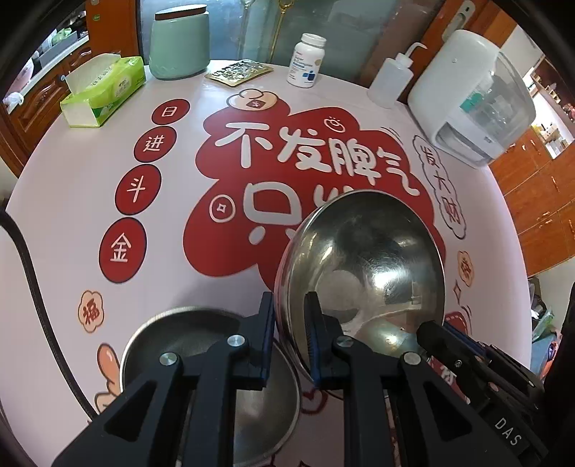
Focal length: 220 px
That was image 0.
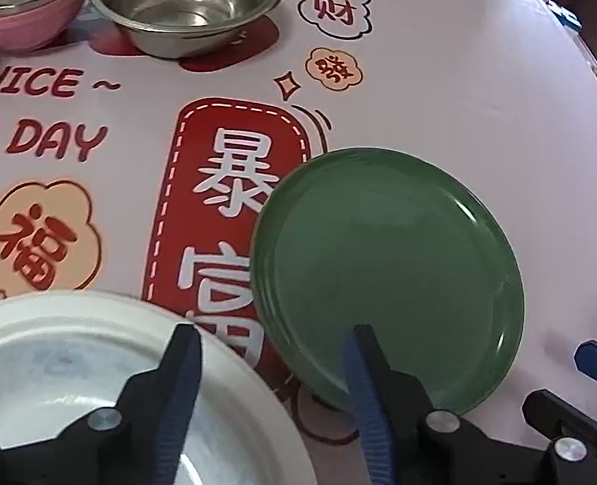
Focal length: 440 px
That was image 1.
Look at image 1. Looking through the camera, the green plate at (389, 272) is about 0.262 m away.
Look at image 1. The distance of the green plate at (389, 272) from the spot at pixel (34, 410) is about 0.214 m.
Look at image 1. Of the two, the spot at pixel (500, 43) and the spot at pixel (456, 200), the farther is the spot at pixel (500, 43).
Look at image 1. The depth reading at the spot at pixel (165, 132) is 0.283 m.
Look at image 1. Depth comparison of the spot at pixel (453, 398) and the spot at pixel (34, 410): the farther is the spot at pixel (453, 398).
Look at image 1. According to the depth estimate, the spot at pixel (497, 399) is 0.245 m from the camera.
